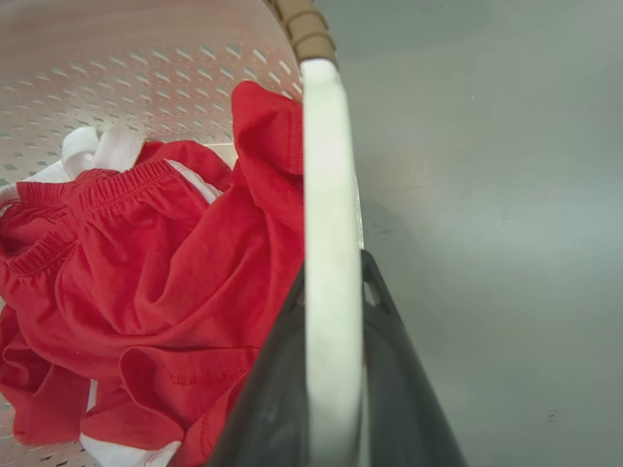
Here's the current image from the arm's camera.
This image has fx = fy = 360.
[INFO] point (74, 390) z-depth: 230 mm.
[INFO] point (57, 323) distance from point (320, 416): 226 mm.
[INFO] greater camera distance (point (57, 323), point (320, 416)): Point (57, 323).
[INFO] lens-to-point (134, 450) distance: 185 mm.
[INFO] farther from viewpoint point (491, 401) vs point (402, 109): Point (402, 109).
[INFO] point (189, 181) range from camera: 205 mm.
